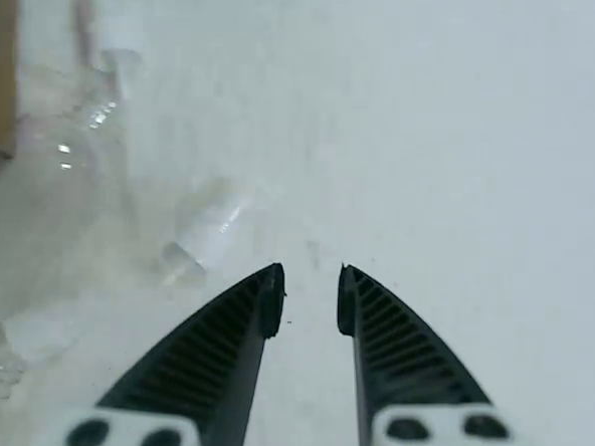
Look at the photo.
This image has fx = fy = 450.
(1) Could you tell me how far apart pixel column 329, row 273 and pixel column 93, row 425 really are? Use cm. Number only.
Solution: 16.1
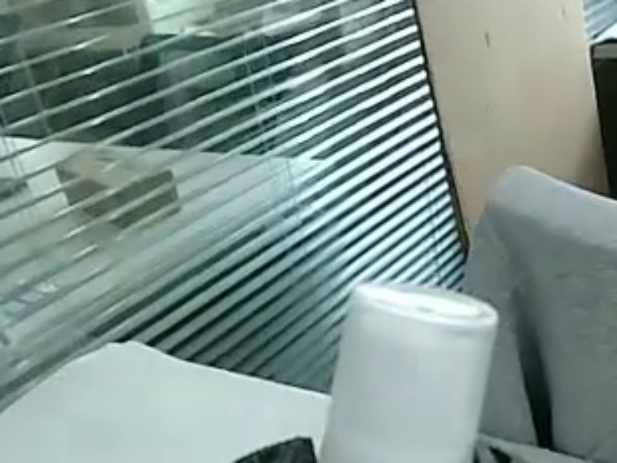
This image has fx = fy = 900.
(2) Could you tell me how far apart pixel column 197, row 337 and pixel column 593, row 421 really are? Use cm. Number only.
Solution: 59.1
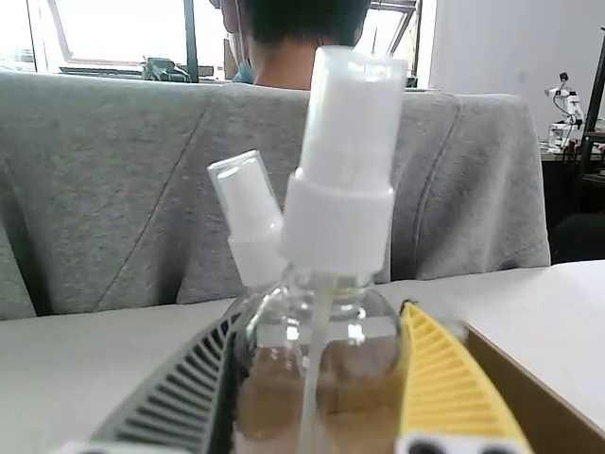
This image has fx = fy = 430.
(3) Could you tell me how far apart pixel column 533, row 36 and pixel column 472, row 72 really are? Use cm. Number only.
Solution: 45.9
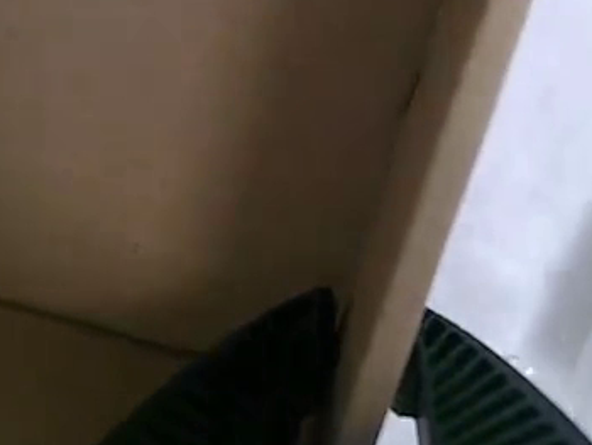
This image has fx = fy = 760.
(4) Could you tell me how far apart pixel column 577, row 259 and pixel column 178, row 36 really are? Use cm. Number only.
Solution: 8.9
